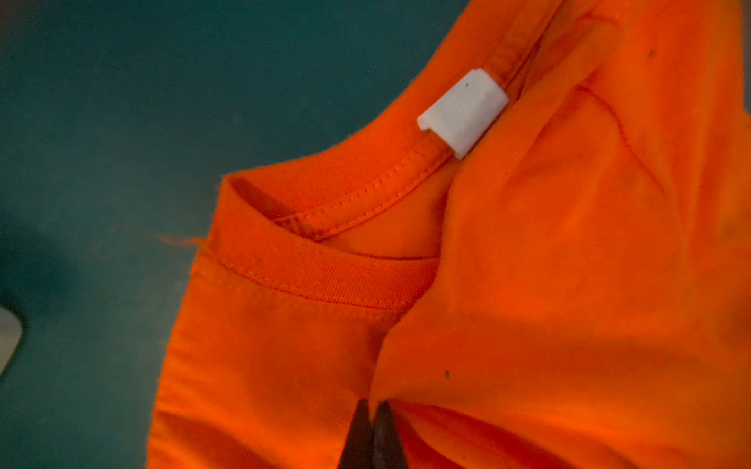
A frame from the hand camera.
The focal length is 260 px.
is the white neck label located at (463,112) less than 0.01 m across
no
Starting at the orange t-shirt located at (569,285) in the picture, would you move down or up to reach the white neck label located at (463,112)?
up
Identify the direction, left or right, in which the orange t-shirt located at (569,285) must move to be horizontally centred in the picture.
left
